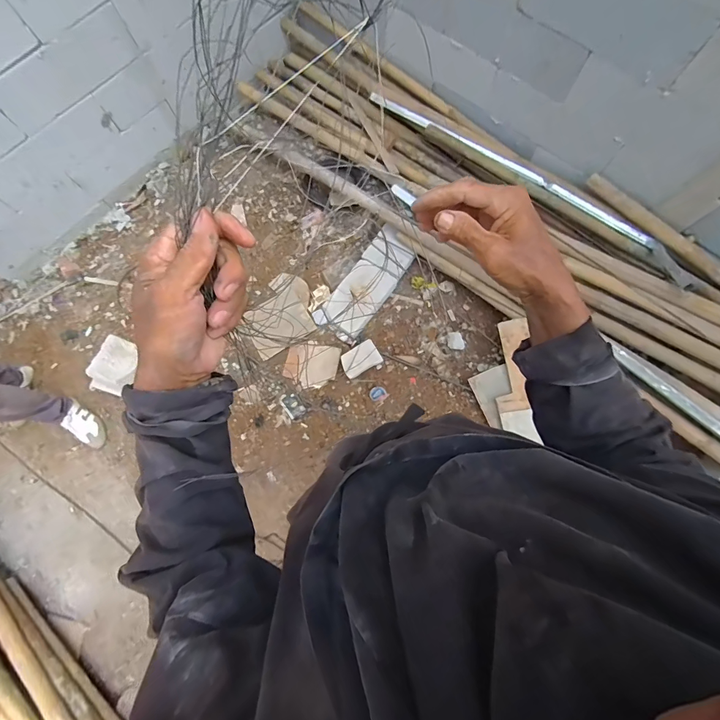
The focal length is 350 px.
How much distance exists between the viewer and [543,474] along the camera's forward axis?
0.248 metres

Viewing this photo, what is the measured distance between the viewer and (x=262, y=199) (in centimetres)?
175.8

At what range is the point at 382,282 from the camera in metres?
1.609

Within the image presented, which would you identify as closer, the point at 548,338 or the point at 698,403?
the point at 548,338

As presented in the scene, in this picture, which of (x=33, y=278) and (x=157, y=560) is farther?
(x=33, y=278)

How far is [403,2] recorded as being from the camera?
4.745 ft

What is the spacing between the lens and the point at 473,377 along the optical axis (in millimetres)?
1487

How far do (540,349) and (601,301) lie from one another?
131.8 cm

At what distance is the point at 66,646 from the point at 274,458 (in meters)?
0.972

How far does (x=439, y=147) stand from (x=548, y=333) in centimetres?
161.0

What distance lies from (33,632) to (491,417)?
1.876 meters

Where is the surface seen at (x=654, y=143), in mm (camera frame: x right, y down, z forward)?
(1053, -775, 1264)

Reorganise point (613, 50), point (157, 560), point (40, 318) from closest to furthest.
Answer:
point (157, 560) → point (613, 50) → point (40, 318)

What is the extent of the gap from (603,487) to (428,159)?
1.824m

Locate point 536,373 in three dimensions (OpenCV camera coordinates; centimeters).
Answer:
(20.4, 1.5, 40.8)

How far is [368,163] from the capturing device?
1667mm

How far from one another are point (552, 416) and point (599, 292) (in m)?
1.291

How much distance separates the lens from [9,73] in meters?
1.252

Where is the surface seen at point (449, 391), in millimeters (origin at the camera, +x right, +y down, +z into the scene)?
(389, 138, 1543)

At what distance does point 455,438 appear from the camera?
1.095ft

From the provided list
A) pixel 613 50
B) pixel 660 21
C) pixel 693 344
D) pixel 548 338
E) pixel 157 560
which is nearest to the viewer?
pixel 157 560

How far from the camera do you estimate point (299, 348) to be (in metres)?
1.593
